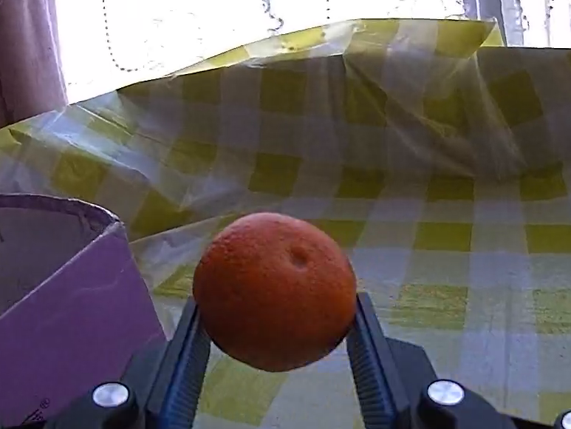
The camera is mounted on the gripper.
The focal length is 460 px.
For my lab report, what is the width of the round orange fruit in cm? A rough figure will do. Answer in JSON.
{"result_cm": 4}

How far does the round orange fruit lie from the point of view of this shot in cm? A rough figure will do. Answer in JSON.
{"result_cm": 10}

